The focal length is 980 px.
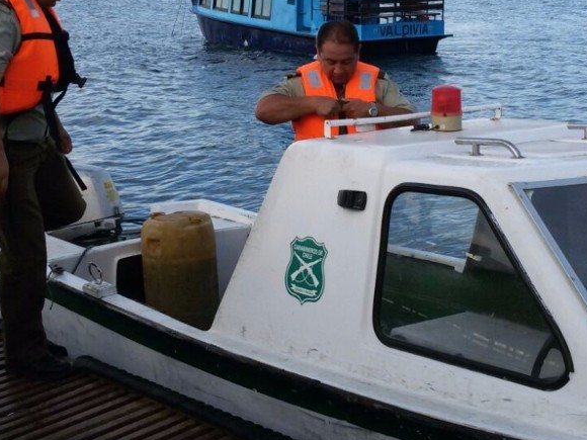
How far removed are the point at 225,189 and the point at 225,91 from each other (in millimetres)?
12083

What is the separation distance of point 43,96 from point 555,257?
262cm

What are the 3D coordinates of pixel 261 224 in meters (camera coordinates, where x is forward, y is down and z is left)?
(4.25, 0.02, 0.14)

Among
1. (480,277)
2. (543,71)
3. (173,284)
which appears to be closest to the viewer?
(480,277)

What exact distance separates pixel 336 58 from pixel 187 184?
969 cm

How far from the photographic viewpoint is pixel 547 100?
2194 centimetres

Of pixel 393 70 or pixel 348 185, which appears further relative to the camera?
pixel 393 70

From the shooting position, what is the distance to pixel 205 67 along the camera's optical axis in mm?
31471

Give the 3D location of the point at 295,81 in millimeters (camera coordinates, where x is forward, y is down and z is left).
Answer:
(5047, -713, -8)

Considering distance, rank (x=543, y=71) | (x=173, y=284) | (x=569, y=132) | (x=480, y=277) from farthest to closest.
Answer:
(x=543, y=71), (x=173, y=284), (x=569, y=132), (x=480, y=277)

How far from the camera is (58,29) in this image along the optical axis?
15.8 feet

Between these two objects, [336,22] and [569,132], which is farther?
[336,22]

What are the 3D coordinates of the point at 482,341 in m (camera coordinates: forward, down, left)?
(3.49, 0.43, -0.67)

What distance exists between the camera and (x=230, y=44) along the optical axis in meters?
35.3

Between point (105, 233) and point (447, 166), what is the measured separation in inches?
139

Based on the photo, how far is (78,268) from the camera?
5.76m

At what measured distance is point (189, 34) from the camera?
45.2 meters

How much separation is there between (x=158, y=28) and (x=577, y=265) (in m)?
50.3

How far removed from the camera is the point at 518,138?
13.7 ft

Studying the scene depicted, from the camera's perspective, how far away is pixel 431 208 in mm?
3627

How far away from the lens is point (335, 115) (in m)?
4.84

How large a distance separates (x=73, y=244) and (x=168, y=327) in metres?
1.68

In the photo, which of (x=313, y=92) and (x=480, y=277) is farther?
(x=313, y=92)
